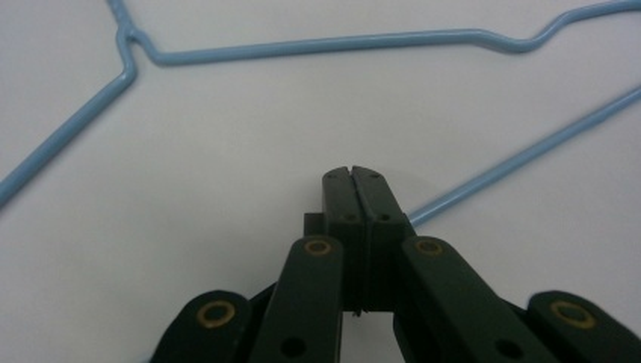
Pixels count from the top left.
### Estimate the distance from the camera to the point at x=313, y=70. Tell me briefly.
Roughly 12.9 cm.

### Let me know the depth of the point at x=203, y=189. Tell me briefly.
11.8 cm from the camera.

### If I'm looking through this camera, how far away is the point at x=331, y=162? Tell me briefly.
Somewhere near 11.9 cm.

